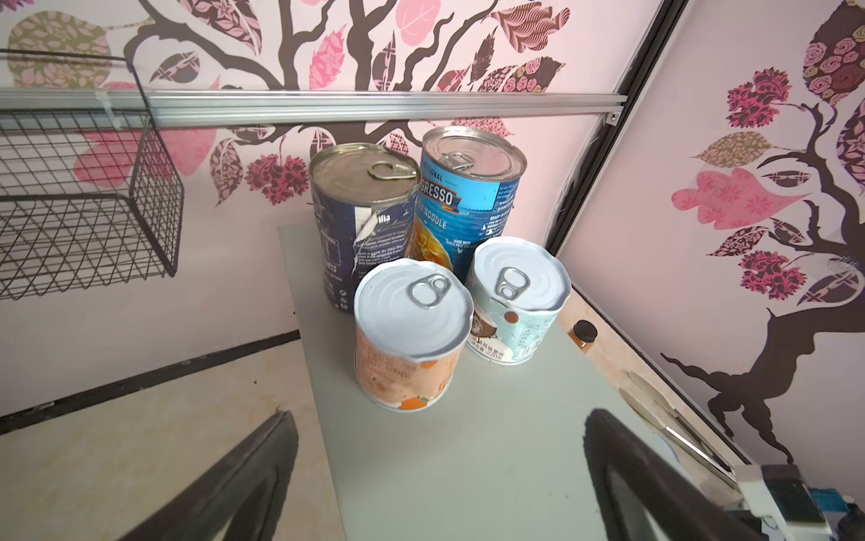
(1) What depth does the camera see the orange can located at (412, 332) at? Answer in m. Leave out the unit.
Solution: 0.174
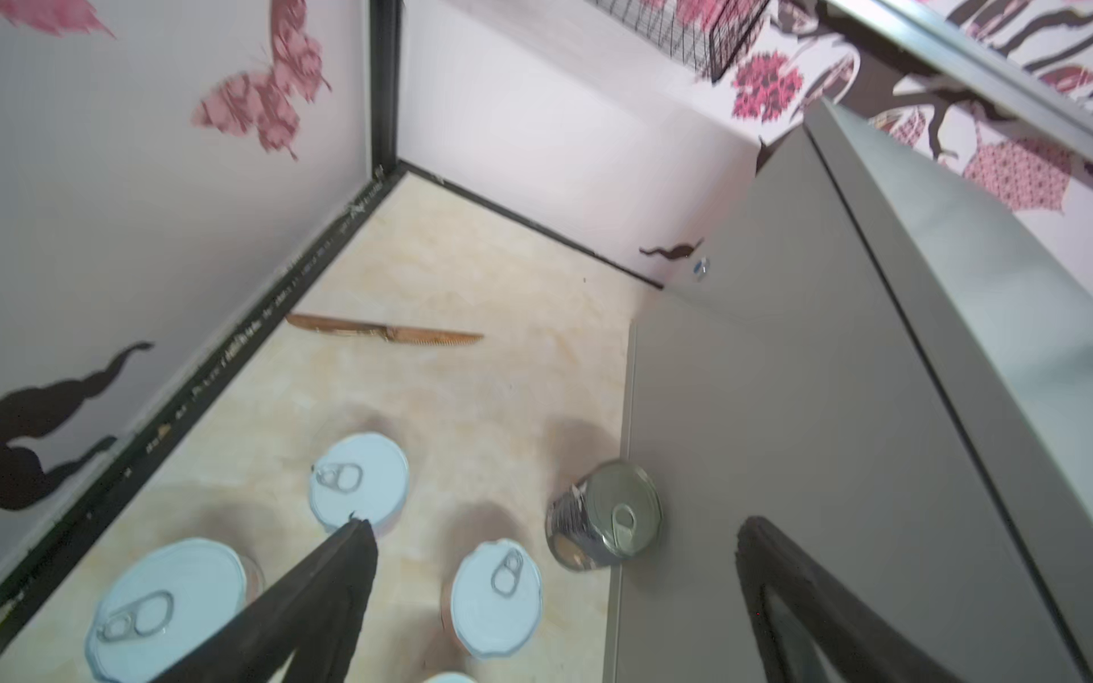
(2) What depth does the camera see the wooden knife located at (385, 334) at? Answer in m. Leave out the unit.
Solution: 0.451
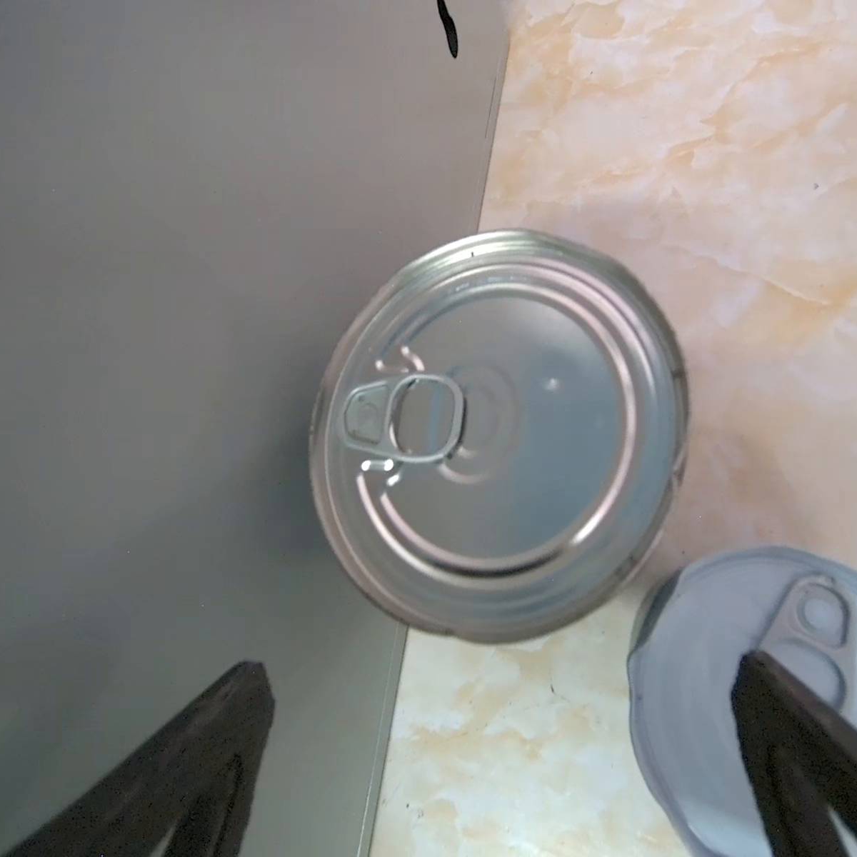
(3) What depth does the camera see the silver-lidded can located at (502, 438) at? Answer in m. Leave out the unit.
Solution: 0.105
